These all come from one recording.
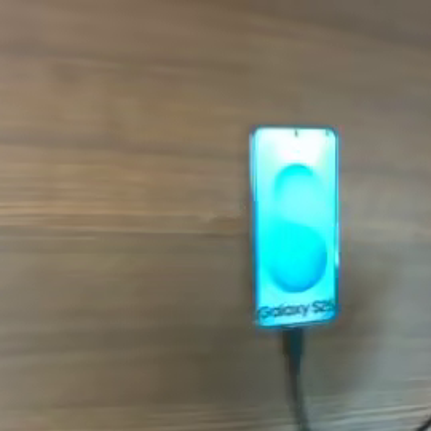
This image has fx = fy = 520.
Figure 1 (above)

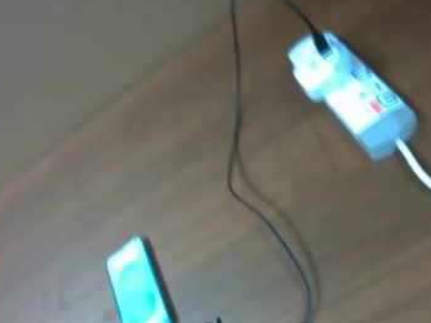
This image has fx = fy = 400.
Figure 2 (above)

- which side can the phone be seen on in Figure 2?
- left
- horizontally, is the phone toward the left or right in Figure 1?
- right
